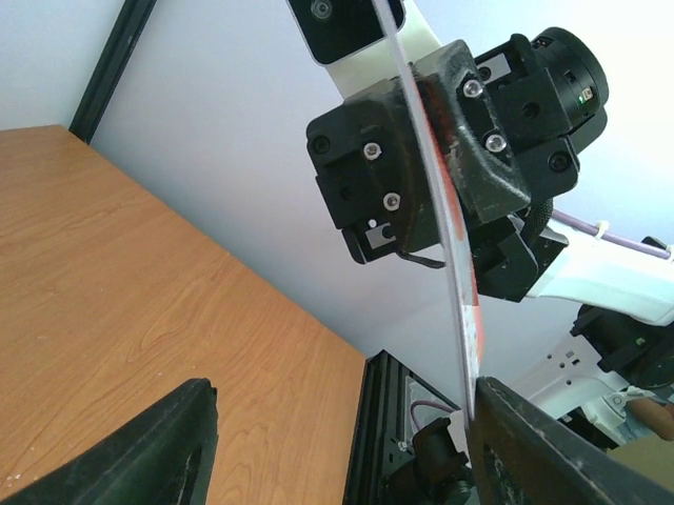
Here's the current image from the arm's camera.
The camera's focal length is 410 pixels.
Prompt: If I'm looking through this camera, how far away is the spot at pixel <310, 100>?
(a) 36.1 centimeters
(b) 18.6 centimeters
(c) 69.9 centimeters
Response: c

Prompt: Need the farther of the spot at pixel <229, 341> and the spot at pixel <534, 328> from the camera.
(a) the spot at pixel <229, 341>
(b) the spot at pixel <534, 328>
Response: b

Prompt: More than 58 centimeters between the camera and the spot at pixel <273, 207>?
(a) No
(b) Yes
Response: b

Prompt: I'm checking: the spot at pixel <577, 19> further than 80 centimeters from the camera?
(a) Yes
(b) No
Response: b

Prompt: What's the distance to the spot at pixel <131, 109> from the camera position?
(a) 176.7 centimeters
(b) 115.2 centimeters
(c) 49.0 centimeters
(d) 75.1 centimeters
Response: d

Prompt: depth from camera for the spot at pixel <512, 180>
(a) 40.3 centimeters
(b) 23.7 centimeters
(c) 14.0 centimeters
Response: c

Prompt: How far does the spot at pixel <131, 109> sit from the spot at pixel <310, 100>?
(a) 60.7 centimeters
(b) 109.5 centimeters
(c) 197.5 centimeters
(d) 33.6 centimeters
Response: d

